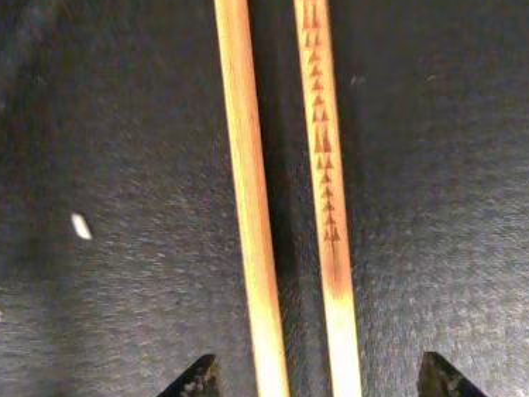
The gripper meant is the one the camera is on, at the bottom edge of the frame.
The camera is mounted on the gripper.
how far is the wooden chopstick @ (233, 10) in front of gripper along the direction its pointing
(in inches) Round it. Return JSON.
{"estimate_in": 2}

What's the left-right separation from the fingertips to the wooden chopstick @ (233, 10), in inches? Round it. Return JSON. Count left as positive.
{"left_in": 1}

